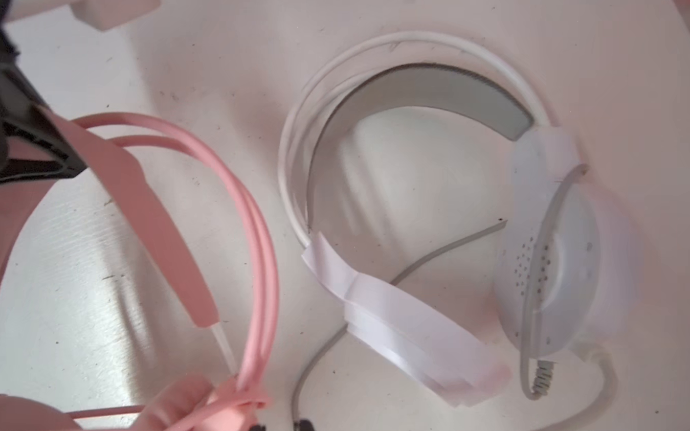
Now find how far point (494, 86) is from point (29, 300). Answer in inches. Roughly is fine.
15 in.

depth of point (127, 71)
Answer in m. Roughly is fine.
0.26 m.

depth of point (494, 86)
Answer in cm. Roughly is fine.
25 cm.

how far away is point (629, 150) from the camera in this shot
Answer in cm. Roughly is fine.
31 cm.

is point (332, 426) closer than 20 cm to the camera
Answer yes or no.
No.

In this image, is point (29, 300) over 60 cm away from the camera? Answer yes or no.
No.

